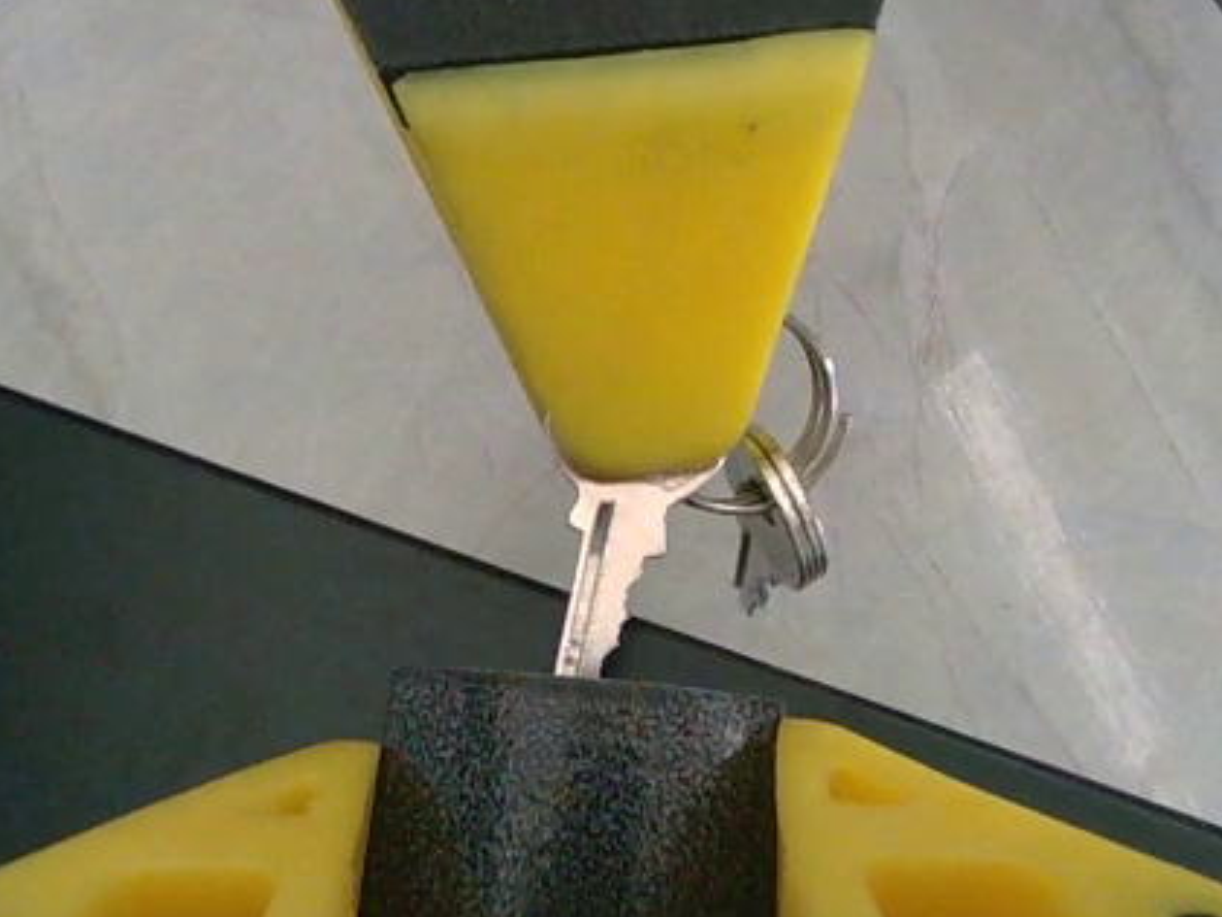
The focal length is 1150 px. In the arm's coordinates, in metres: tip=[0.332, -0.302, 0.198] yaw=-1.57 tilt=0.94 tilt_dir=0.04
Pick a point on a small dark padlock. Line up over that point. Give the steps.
Small dark padlock: pixel (574, 892)
Going straight down, the gripper lands at: (566, 800)
Gap right in the image ≈ 0.000 m
Gap up in the image ≈ -0.008 m
Image right, in the arm's axes = (cos(yaw), sin(yaw)) = (cos(-1.57), sin(-1.57)) = (0.001, -1.000)
Image up, in the arm's axes = (-sin(yaw), cos(yaw)) = (1.000, 0.001)
Move = gap right × image right + gap up × image up = 0.000 × (0.001, -1.000) + (-0.008) × (1.000, 0.001) = (-0.008, 0.000) m
Target = tip + move = (0.332, -0.302) + (-0.008, 0.000) = (0.324, -0.302) m
Distance to move = √((-0.008)² + 0.000²) = 0.008 m
Lined up already (within 0.02 m)? 0.008 < 0.02, so yes
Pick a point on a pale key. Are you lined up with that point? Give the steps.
Pale key: pixel (603, 583)
Going straight down, the gripper lands at: (566, 800)
Gap right in the image ≈ 0.003 m
Gap up in the image ≈ 0.018 m
Image right, in the arm's axes = (cos(yaw), sin(yaw)) = (cos(-1.57), sin(-1.57)) = (0.001, -1.000)
Image up, in the arm's axes = (-sin(yaw), cos(yaw)) = (1.000, 0.001)
Move = gap right × image right + gap up × image up = 0.003 × (0.001, -1.000) + 0.018 × (1.000, 0.001) = (0.018, -0.003) m
Target = tip + move = (0.332, -0.302) + (0.018, -0.003) = (0.350, -0.305) m
Distance to move = √(0.018² + (-0.003)²) = 0.018 m
Lined up (within 0.02 m)? 0.018 < 0.02, so yes
